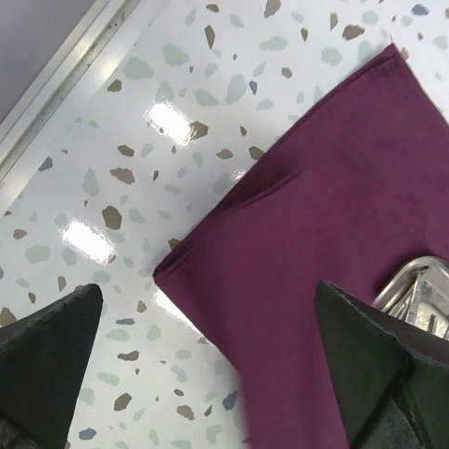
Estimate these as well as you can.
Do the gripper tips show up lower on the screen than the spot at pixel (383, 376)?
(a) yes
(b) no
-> (b)
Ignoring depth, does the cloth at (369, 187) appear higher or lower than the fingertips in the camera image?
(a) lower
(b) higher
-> (b)
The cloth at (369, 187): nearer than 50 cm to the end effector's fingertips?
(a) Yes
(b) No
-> (a)
